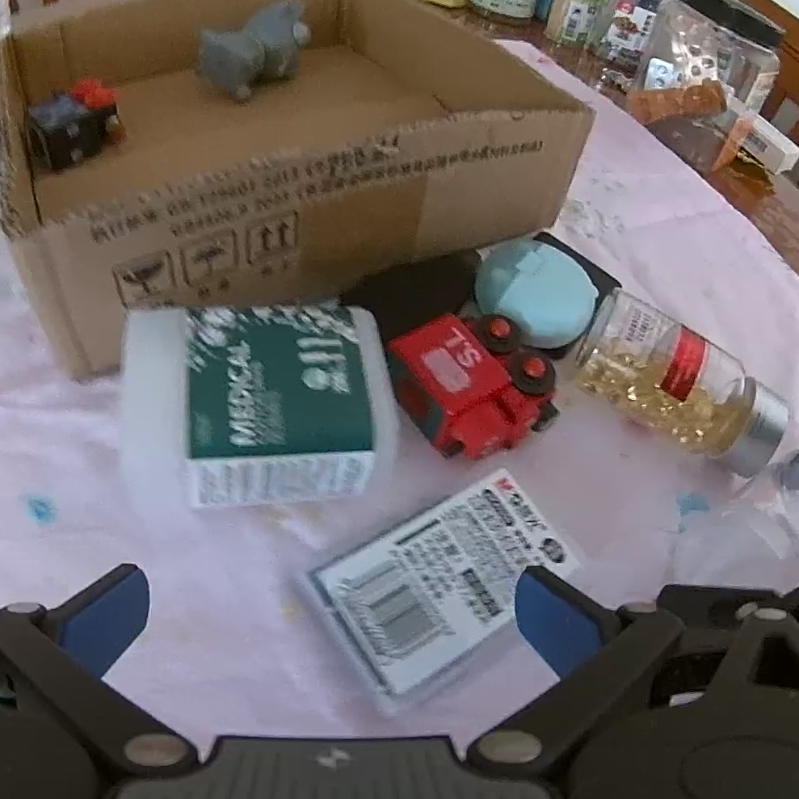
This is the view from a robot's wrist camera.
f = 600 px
Confirm or deny: the barcode packet at (x=439, y=599) is wider than 2 centimetres. (yes/no) yes
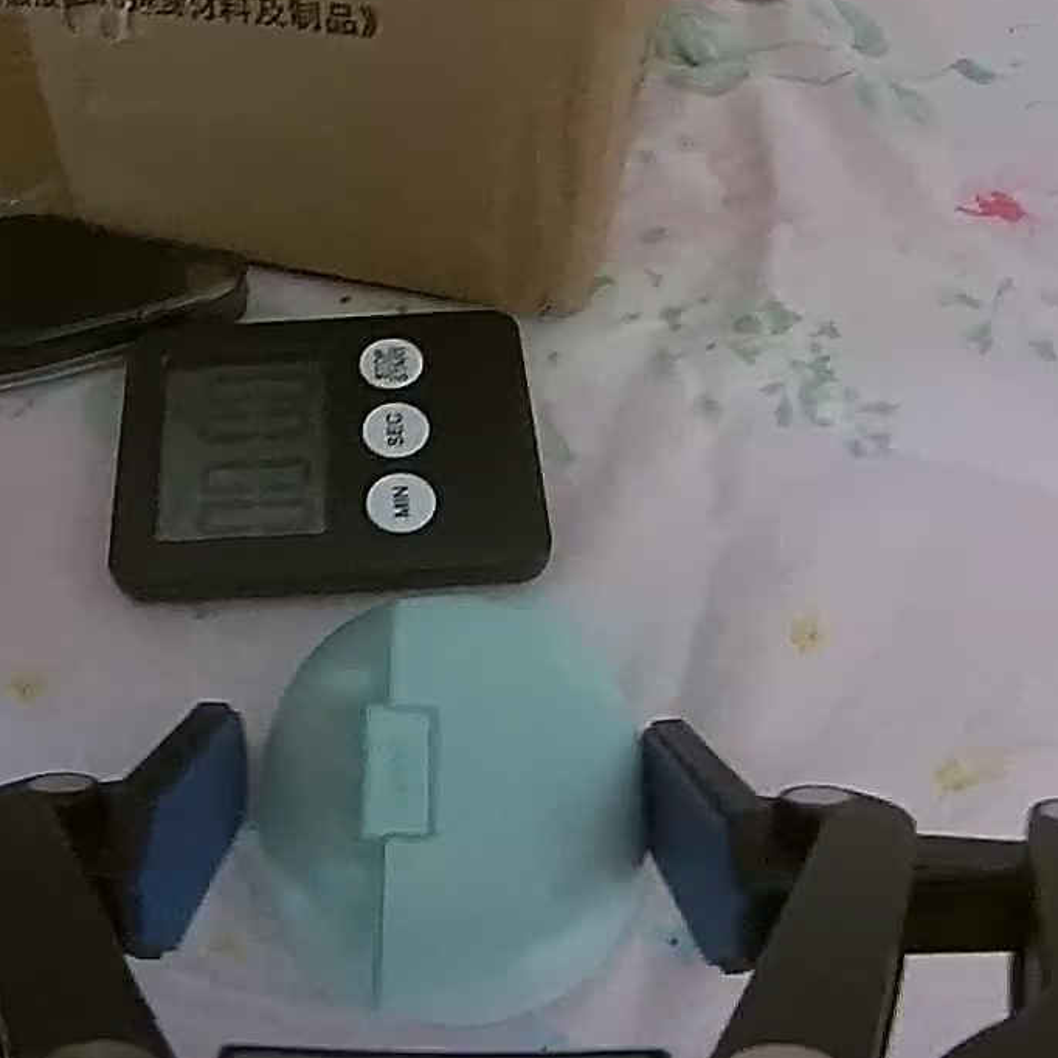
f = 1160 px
Confirm or deny: the black digital timer at (x=326, y=453) is wider than 3 centimetres. (yes/no) yes
